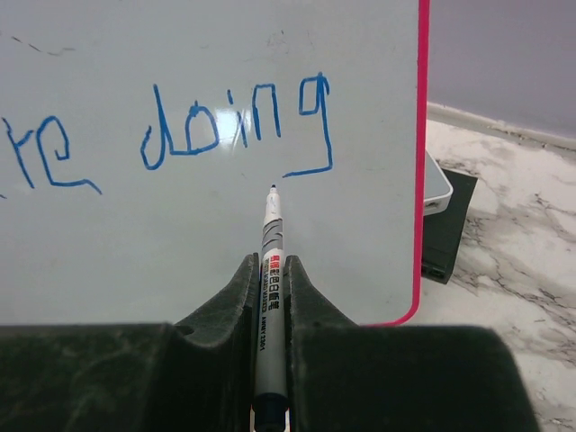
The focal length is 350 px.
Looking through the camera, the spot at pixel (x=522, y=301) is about 31.8 centimetres away.
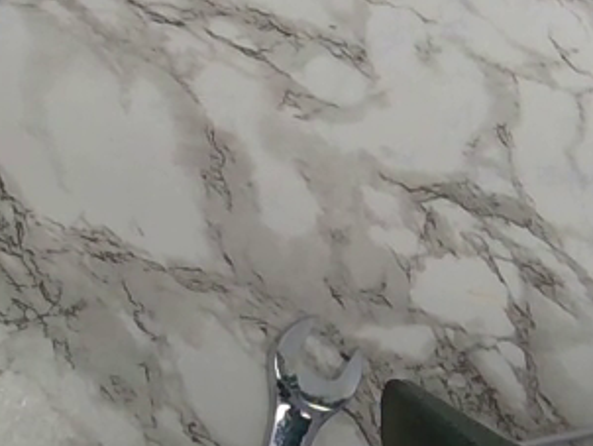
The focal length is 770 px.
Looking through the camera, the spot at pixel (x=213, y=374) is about 33.4 centimetres away.
